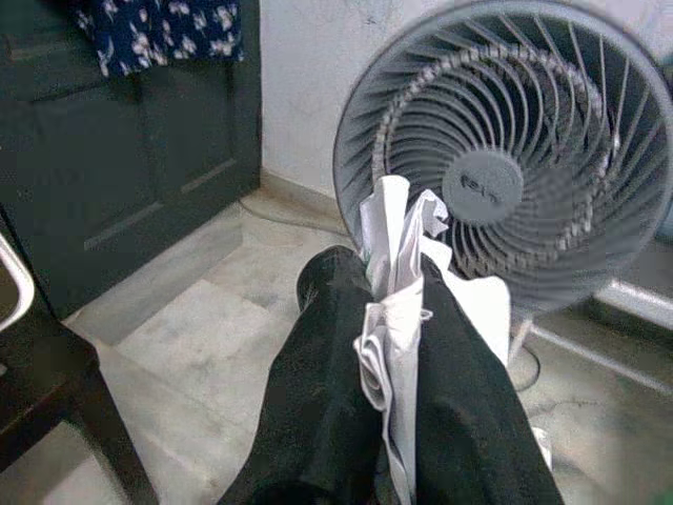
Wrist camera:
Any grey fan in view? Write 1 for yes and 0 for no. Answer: 1
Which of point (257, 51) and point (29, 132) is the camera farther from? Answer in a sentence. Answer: Point (257, 51) is farther.
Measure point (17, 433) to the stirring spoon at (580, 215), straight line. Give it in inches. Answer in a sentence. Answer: I can't spot any stirring spoon.
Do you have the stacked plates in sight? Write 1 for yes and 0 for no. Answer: 0
